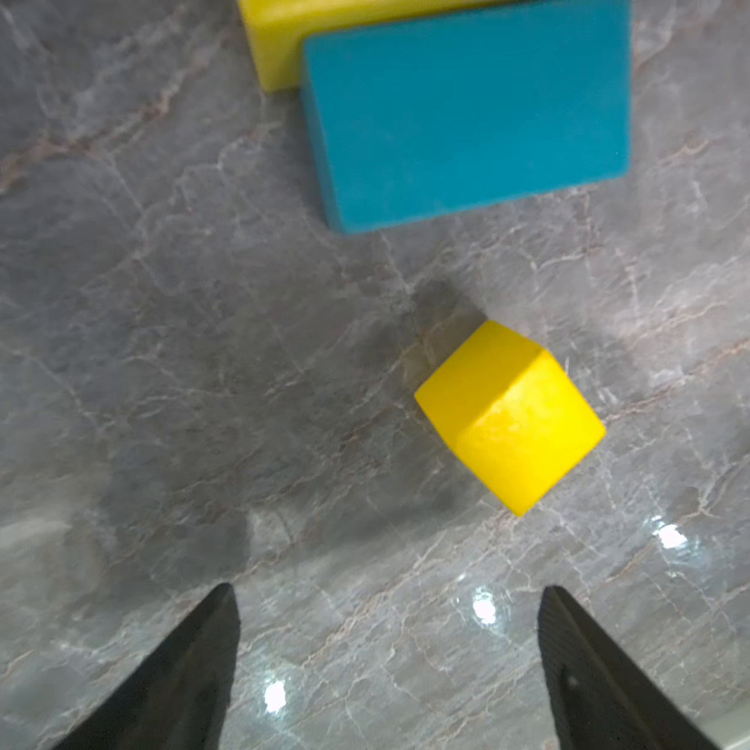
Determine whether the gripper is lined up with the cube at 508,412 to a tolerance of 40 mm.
No
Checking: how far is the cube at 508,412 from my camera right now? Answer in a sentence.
Looking through the camera, the cube at 508,412 is about 79 mm away.
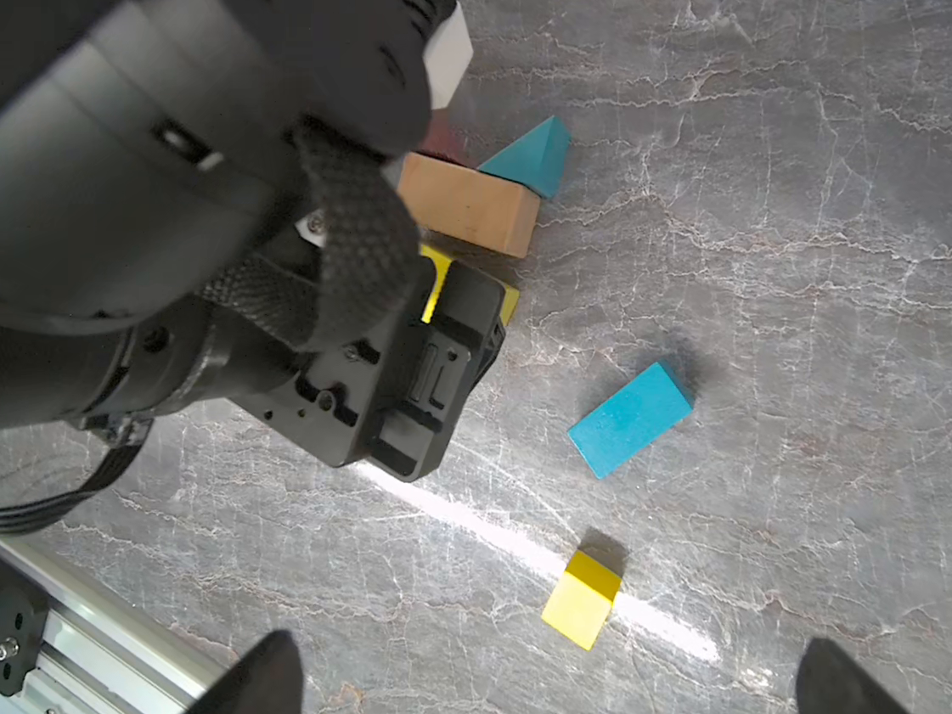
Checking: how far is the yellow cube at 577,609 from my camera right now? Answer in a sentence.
Looking through the camera, the yellow cube at 577,609 is about 255 mm away.
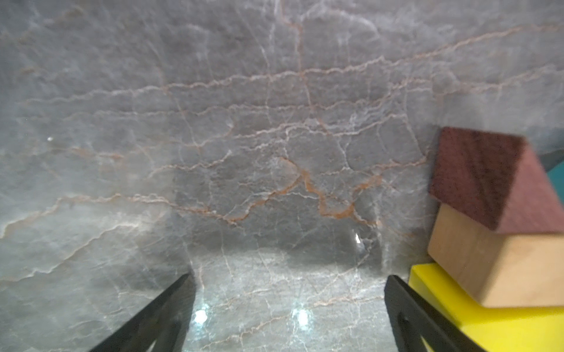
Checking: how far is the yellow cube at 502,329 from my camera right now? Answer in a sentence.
Looking through the camera, the yellow cube at 502,329 is about 73 mm away.
